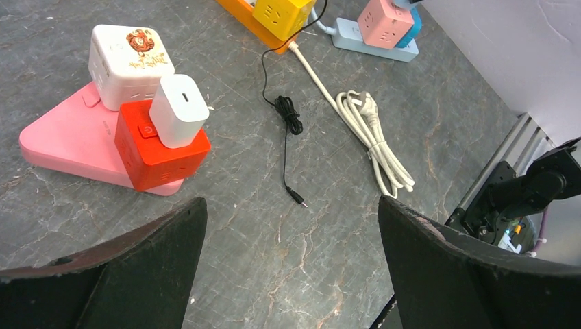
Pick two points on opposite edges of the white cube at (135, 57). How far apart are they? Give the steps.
Actual span ≈ 7.3 cm
Edges: (91, 73), (165, 48)
Span in the image = √((165 − 91)² + (73 − 48)²) = 78 px
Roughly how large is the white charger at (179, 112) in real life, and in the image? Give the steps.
Actual span ≈ 5.3 cm
Edges: (162, 76), (192, 141)
Span in the image = √((192 − 162)² + (141 − 76)²) = 72 px
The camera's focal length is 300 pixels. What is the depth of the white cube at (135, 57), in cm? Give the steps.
Depth = focal length × actual span ÷ span in the image = 300 × 7.3 ÷ 78 = 28.1 cm
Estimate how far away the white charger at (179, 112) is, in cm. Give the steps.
Depth = focal length × actual span ÷ span in the image = 300 × 5.3 ÷ 72 = 22.1 cm
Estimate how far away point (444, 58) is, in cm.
63.2
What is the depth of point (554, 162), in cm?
40.4
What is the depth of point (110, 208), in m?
0.291
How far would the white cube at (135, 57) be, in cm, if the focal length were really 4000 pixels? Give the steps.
Depth = focal length × actual span ÷ span in the image = 4000 × 7.3 ÷ 78 = 374.4 cm
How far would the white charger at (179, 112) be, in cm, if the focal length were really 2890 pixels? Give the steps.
Depth = focal length × actual span ÷ span in the image = 2890 × 5.3 ÷ 72 = 212.7 cm
